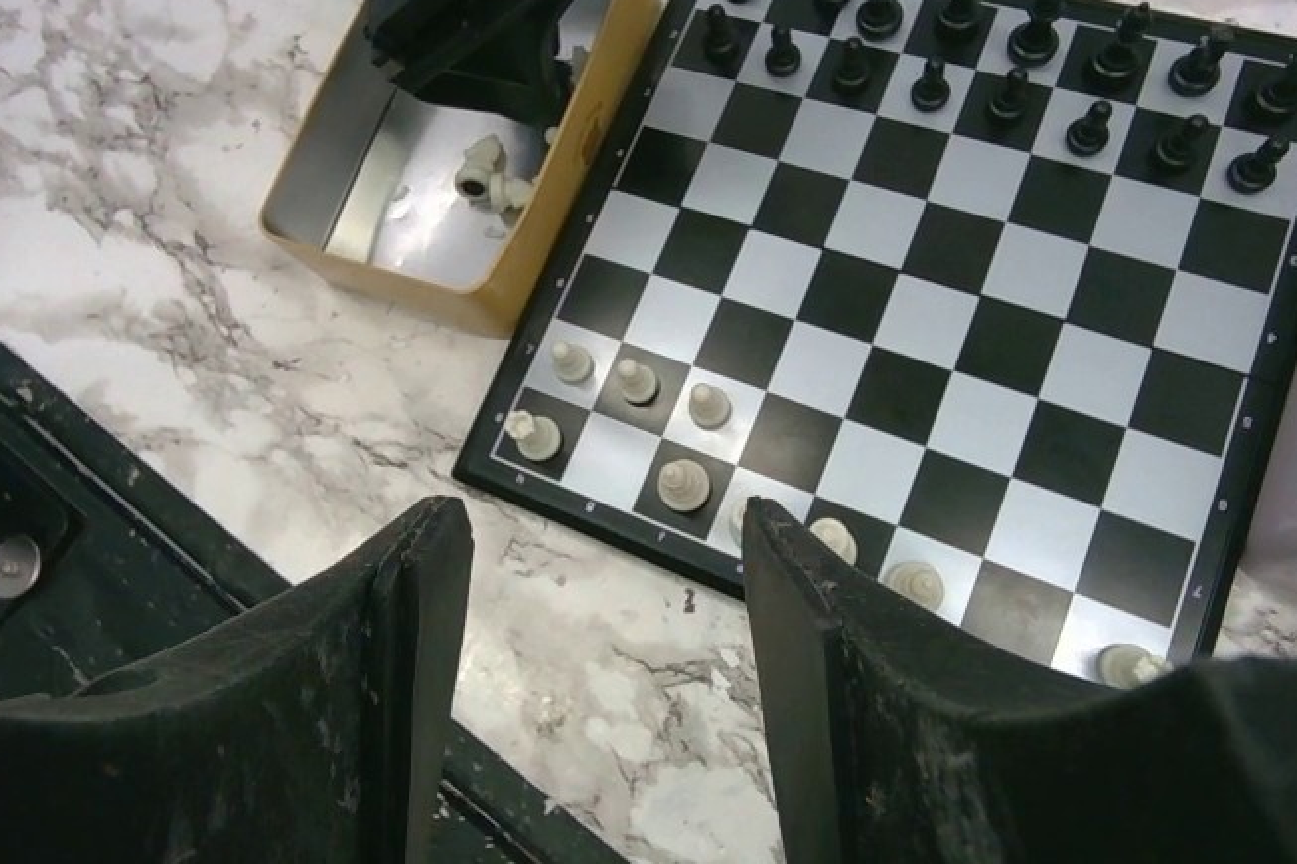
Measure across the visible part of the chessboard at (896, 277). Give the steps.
Actual span: about 27.7 cm
Edges: (584, 185), (1283, 392)
Apparent span = sqrt((1283 - 584)^2 + (392 - 185)^2) = 729 px
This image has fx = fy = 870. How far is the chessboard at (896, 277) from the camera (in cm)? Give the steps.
Depth = focal length * actual span / apparent span = 870 * 27.7 / 729 = 33.1 cm
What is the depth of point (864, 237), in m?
0.344
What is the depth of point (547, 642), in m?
0.345
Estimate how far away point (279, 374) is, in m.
0.402
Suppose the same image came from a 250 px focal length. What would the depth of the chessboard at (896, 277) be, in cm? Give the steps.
Depth = focal length * actual span / apparent span = 250 * 27.7 / 729 = 9.5 cm
